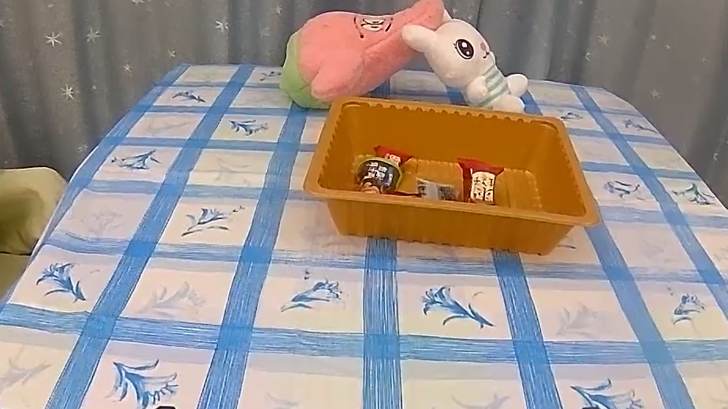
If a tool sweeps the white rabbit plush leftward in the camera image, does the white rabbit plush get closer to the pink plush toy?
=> yes
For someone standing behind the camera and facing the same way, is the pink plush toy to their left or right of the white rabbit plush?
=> left
